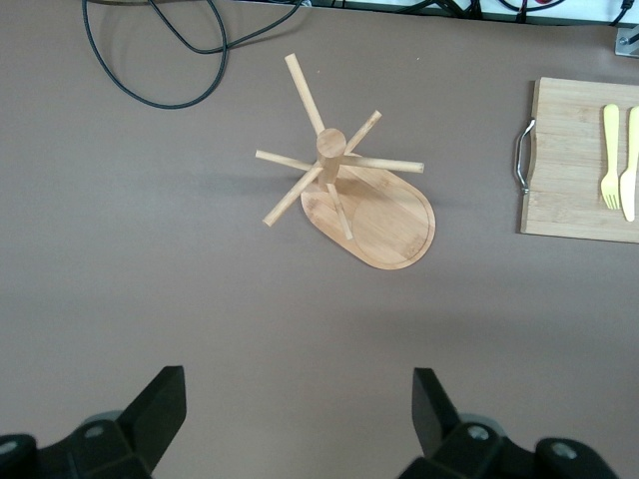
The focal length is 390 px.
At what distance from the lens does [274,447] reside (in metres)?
0.61

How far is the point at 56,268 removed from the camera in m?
0.60

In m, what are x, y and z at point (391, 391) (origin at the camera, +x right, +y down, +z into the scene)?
(0.110, 0.235, 0.613)

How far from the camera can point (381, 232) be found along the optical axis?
1.956ft

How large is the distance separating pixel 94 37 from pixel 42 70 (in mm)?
94

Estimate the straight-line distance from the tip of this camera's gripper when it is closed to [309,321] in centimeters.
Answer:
44.7

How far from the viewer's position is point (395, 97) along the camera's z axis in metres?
0.60

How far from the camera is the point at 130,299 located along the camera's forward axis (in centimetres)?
60.2

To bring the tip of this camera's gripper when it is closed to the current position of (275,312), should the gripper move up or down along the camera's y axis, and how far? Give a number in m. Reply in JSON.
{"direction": "down", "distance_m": 0.046}

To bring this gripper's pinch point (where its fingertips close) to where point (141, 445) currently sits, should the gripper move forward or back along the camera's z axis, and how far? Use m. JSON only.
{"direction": "back", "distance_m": 0.047}

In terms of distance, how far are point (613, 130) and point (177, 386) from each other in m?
0.70

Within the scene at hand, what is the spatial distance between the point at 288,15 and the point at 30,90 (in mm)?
412

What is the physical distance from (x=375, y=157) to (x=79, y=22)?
1.640 ft

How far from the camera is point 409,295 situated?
0.61 meters

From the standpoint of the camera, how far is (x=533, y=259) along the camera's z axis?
2.001ft

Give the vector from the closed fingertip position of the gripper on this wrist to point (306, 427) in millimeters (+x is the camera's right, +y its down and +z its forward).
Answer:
(-16, 230, 448)

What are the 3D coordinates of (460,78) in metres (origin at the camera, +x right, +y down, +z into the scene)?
(0.215, -0.258, 0.599)

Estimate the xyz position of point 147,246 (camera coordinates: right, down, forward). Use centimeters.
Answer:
(-27.3, 0.5, 60.0)

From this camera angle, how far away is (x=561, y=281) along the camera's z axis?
61.2cm

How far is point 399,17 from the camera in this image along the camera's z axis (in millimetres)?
595

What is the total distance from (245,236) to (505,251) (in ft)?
1.35

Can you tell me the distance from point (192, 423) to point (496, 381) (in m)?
0.49
